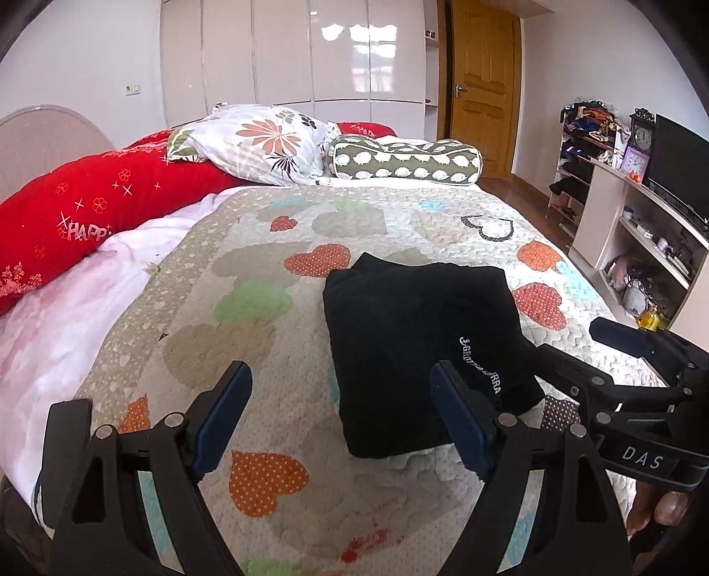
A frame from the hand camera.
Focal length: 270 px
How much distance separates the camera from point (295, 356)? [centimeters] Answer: 24.8 centimeters
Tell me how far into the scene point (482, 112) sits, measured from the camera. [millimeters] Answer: 2088 millimeters
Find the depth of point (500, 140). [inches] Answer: 90.1 inches
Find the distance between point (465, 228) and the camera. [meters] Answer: 0.433 meters
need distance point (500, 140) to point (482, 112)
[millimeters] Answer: 404 millimeters
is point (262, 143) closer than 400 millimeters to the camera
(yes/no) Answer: no
